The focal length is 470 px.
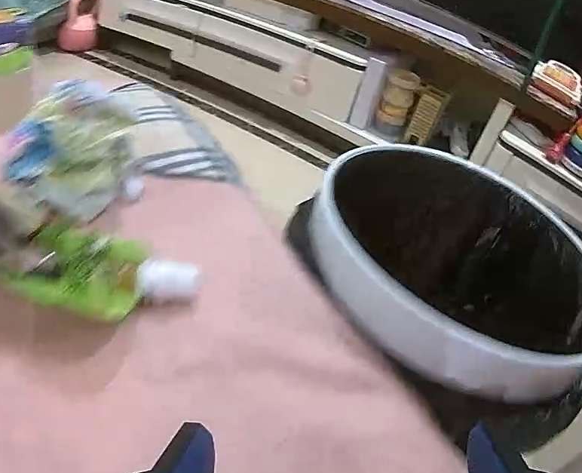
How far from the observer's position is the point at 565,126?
1037 mm

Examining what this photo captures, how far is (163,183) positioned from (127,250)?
73mm

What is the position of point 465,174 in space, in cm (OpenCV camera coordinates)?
(13.3, -5.1, 34.2)

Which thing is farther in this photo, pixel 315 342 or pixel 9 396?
pixel 315 342

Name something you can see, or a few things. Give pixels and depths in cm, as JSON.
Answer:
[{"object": "white-rimmed bin", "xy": [464, 275], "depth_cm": 36.9}, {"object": "pink-covered table", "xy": [239, 416], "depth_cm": 16.9}]

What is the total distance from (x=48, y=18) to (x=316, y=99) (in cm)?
113.8

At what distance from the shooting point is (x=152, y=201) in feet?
0.846

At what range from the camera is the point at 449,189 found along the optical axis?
1.149ft

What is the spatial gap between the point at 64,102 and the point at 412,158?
9.37 inches

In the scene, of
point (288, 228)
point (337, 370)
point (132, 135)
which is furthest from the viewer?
point (132, 135)

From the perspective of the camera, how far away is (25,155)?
0.209m

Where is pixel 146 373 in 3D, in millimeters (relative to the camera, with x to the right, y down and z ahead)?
(-59, 53, 174)

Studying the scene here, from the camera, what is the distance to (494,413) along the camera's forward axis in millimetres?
194

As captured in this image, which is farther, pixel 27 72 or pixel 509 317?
pixel 509 317

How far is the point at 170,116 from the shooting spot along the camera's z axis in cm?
34.0

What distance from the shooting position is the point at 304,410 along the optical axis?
0.579ft

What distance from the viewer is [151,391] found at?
16.9 centimetres

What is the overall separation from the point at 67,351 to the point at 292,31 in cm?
132.1
